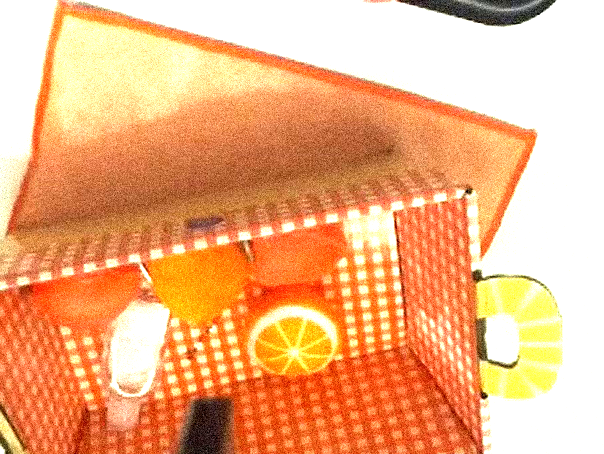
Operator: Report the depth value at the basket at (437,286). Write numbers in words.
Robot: twenty-one inches
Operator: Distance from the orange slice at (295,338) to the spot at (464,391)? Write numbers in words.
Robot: four inches
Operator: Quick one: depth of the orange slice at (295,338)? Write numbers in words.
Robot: twenty-two inches
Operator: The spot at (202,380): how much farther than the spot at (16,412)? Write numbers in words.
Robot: four inches
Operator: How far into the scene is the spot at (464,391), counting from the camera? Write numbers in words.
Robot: twenty-two inches
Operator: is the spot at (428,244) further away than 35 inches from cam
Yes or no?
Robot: no
